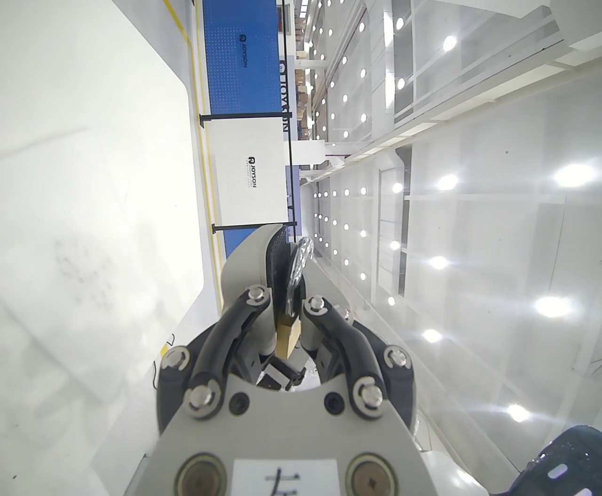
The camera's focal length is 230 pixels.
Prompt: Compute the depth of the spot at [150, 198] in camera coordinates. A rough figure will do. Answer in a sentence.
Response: The estimated depth of the spot at [150, 198] from the camera is 0.4 m.

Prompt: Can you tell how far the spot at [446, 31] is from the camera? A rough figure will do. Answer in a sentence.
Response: The z-distance from the camera to the spot at [446, 31] is 5.8 m.

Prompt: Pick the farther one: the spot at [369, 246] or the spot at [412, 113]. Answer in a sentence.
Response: From the camera's viewpoint, the farther of the spot at [369, 246] and the spot at [412, 113] is the spot at [369, 246].

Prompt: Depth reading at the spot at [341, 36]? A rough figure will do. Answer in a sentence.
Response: The spot at [341, 36] lies at roughly 9.8 m from the camera.

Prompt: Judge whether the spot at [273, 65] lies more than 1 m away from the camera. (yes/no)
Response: Yes

